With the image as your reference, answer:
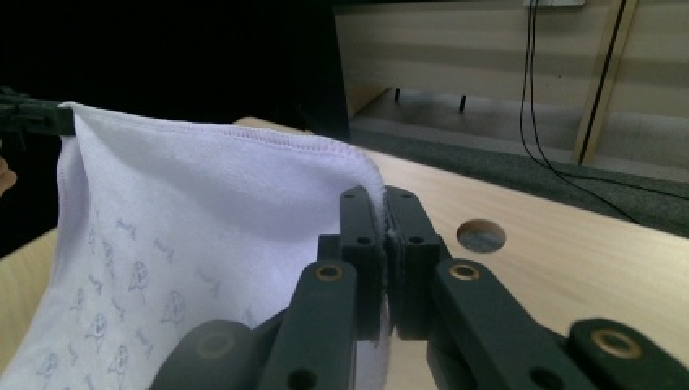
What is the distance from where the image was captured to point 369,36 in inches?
60.14

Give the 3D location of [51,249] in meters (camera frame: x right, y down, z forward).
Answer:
(-0.425, 0.080, 0.509)

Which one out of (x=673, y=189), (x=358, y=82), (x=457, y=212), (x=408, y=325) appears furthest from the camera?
(x=358, y=82)

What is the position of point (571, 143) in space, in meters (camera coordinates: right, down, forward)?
(0.918, -0.205, 1.418)

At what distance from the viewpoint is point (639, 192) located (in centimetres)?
120.4

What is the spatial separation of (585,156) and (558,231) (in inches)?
47.72

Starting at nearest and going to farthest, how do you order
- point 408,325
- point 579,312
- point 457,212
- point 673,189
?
1. point 408,325
2. point 579,312
3. point 457,212
4. point 673,189

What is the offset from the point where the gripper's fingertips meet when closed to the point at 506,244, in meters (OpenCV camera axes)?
(0.155, 0.044, 0.244)

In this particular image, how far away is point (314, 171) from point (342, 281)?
2.45 inches

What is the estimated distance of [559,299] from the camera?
0.985 ft

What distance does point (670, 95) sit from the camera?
1.083 m

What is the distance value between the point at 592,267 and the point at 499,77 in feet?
3.829

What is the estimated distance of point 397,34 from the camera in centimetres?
144.6

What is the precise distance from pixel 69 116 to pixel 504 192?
436 mm

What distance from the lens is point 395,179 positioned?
47.6 cm

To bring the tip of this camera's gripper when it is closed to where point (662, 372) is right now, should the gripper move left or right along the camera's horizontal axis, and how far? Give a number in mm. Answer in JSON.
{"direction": "right", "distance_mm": 35}

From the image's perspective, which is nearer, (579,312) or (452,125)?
(579,312)

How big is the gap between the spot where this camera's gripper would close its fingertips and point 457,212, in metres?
0.317

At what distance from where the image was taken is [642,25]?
1.022 metres

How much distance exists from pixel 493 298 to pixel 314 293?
3.2 centimetres

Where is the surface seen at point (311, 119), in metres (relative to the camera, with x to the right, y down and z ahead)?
(-0.139, -0.319, 1.504)

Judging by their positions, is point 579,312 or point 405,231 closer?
point 405,231

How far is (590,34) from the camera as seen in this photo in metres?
1.091

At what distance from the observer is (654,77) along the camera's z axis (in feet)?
3.537

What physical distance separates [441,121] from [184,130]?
1.802 meters

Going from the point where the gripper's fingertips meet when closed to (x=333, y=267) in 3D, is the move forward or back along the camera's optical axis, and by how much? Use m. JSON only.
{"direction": "back", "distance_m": 0.041}

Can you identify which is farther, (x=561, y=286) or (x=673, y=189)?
(x=673, y=189)
